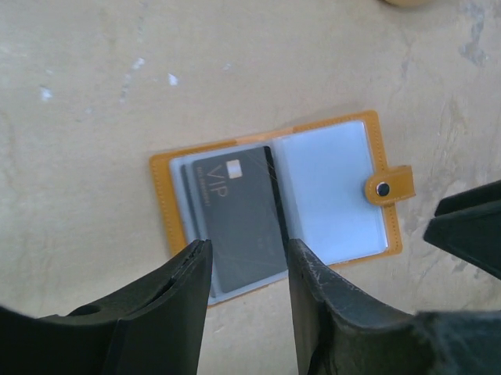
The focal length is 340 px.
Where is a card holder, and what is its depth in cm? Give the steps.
Location: (301, 183)
Edge pixels: (167, 233), (412, 174)
Span in pixels = sqrt((412 - 167)^2 + (233 - 174)^2) = 252 px
Actual span: about 16.6 cm
Distance from the camera = focal length * actual span / span in pixels = 340 * 16.6 / 252 = 22.4 cm
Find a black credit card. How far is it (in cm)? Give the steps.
Location: (237, 180)
Edge pixels: (229, 153), (256, 280)
Span in pixels = sqrt((256 - 229)^2 + (280 - 153)^2) = 130 px
Actual span: about 8.4 cm
Distance from the camera = focal length * actual span / span in pixels = 340 * 8.4 / 130 = 22.0 cm
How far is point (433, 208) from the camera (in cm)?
29.0
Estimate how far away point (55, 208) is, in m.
0.190
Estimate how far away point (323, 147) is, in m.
0.228
